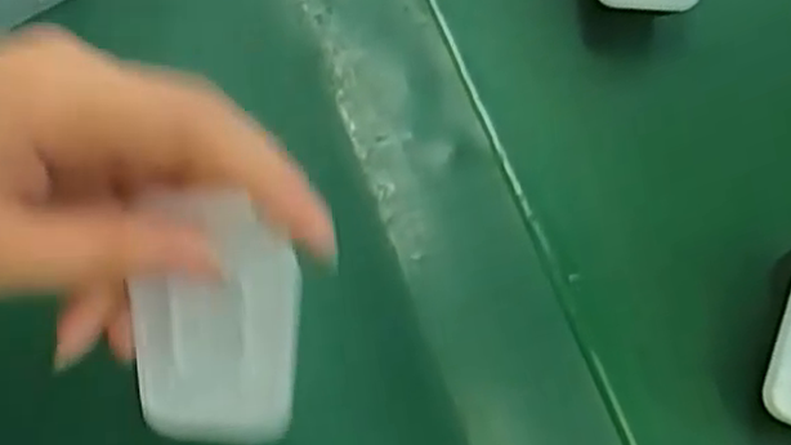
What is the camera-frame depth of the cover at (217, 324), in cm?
22.4
